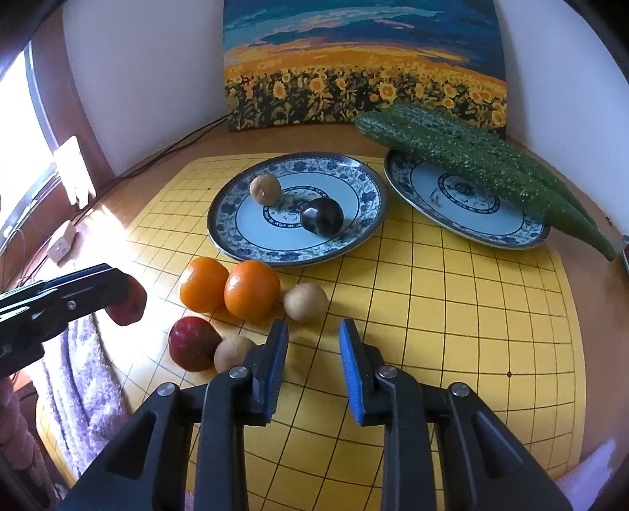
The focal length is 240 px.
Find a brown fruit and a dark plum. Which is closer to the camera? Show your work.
Brown fruit: at (265, 189), depth ≈ 18.4 cm
Dark plum: at (322, 216), depth ≈ 15.7 cm
Compare the depths: 15.7 < 18.4
Closer to the camera: dark plum
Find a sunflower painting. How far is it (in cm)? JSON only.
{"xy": [354, 79], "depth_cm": 29.1}
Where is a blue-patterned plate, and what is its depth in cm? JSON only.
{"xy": [220, 220], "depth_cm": 18.8}
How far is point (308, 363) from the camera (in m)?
0.121
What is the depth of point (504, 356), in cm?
10.4
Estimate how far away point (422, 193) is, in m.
0.192
